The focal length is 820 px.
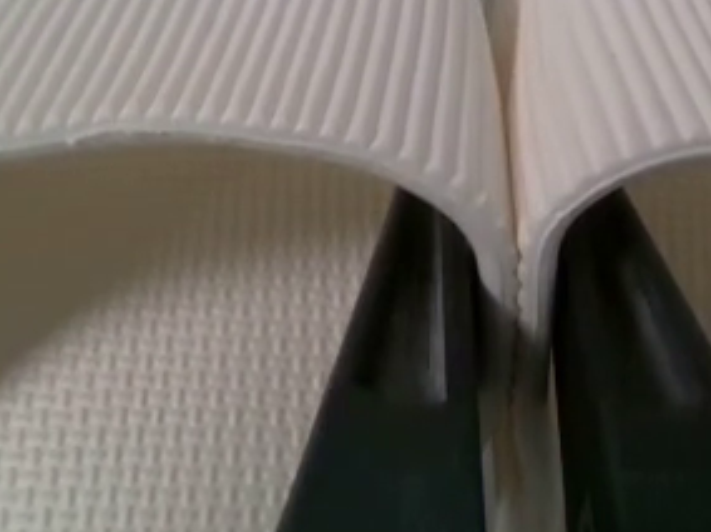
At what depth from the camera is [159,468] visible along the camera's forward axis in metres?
0.127

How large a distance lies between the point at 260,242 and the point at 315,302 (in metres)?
0.015

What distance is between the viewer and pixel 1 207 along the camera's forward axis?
13.8cm

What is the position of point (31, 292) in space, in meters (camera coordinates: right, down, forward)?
(-0.051, 0.004, 0.139)

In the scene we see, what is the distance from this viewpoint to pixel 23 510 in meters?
0.127

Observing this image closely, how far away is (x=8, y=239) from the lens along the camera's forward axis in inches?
5.45

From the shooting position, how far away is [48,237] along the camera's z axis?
14.0 centimetres

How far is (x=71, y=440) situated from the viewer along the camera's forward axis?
131 mm

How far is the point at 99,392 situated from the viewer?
0.134m

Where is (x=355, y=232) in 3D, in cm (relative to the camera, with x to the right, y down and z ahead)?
(0.0, -0.6, 13.6)

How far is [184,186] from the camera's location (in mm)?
140

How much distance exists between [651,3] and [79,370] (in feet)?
0.340

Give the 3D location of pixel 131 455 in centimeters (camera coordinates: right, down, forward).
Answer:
(-3.2, 2.8, 12.9)

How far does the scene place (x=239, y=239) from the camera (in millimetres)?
139
